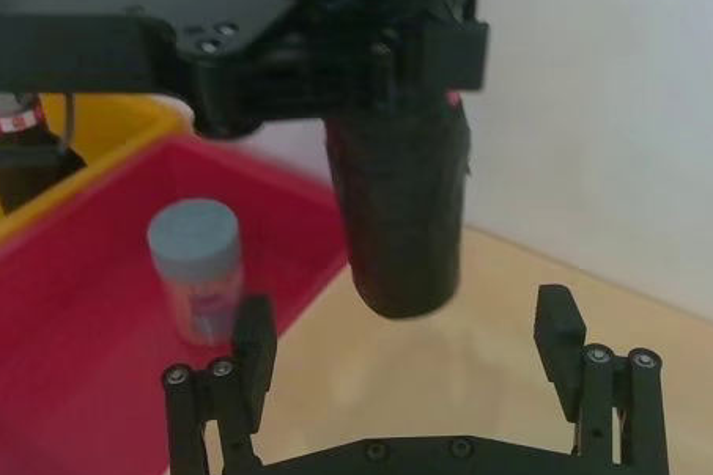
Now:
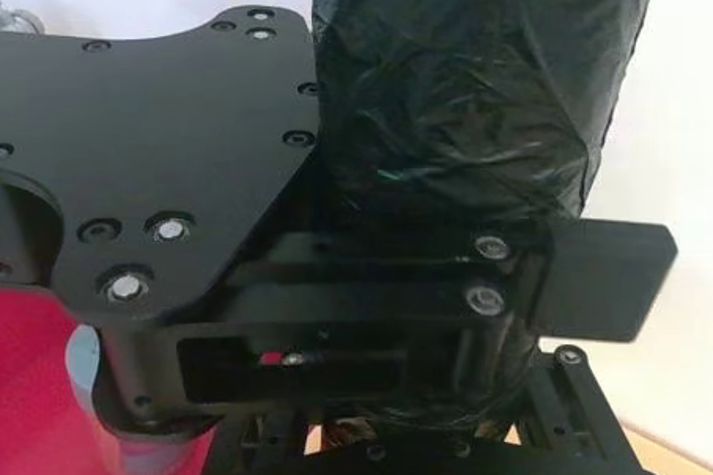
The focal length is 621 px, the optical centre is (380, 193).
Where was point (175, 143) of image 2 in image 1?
[225, 2]
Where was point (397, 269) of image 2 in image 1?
[338, 42]
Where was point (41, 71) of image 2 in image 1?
out of view
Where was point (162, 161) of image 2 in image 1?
[220, 8]
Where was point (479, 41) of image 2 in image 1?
out of view
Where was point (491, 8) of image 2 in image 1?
out of view
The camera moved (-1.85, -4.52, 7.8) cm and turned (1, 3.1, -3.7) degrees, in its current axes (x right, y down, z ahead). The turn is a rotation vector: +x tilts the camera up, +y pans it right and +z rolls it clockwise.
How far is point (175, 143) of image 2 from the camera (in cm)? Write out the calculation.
Match in image 1: (225, 2)
Lens distortion: small
Corrected for the turn = (225, 2) rotated by (-1, -3.1, 3.7) degrees = (202, 0)
Shift in y = 0 - 143 = -143 px
Pixels from centre = 0 - 193 = -193 px
Depth = (focal length * move down - pixels from centre * move ahead) / shift = (621 * (-4.52) - (-193) * 7.8) / (-143) = (-2806.92 - (-1505.4)) / (-143) = -1301.52 / (-143) = 9.1 cm
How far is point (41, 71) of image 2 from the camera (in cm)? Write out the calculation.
Match in image 1: out of view, so can't triangulate
Depth by eye ~ 10.3 cm
